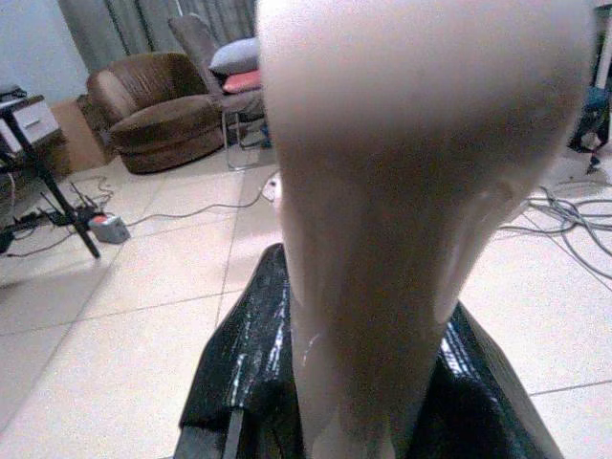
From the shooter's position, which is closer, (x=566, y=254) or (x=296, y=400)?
(x=296, y=400)

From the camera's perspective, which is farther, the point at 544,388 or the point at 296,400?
the point at 544,388

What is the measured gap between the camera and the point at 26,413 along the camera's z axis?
97.3 centimetres

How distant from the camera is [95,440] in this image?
87.3cm

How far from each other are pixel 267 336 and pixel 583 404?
0.925m

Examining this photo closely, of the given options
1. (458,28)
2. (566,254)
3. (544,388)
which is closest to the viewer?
(458,28)

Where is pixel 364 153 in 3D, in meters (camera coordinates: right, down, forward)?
(0.008, -0.011, 0.054)

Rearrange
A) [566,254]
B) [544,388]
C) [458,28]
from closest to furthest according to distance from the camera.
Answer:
[458,28] → [544,388] → [566,254]

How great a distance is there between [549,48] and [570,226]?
4.362 ft

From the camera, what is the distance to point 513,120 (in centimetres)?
5.5

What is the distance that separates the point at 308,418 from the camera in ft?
0.206

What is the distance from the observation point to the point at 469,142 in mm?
54

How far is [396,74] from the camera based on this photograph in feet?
0.172

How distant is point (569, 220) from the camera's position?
1169 mm

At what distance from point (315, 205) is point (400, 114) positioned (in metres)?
0.018

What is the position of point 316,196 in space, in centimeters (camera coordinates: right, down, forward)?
(0.1, -0.5, 5.7)

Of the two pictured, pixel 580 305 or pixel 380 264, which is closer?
pixel 380 264

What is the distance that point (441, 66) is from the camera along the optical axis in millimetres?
52

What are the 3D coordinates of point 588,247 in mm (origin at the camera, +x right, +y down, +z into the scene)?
(775, 45, 1058)

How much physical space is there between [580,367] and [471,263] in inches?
37.43

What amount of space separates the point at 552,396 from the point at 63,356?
4.125 feet

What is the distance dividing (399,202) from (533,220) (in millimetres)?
1346

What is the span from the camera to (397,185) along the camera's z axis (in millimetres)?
55
